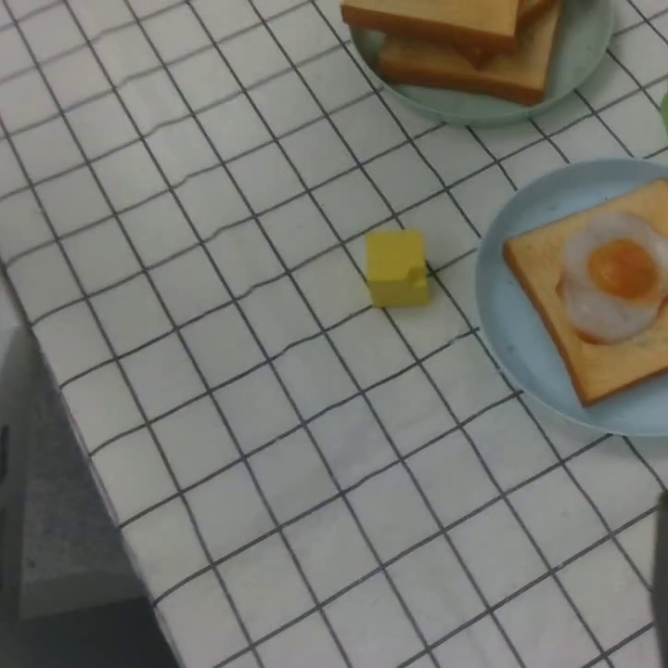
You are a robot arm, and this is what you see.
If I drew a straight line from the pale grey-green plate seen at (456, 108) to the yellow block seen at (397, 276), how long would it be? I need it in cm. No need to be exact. Approximately 16 cm
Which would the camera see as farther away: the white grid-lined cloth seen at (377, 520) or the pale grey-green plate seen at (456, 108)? The pale grey-green plate
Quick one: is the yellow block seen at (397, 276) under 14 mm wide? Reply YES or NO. NO
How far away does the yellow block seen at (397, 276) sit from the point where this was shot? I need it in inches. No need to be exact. Approximately 20 in
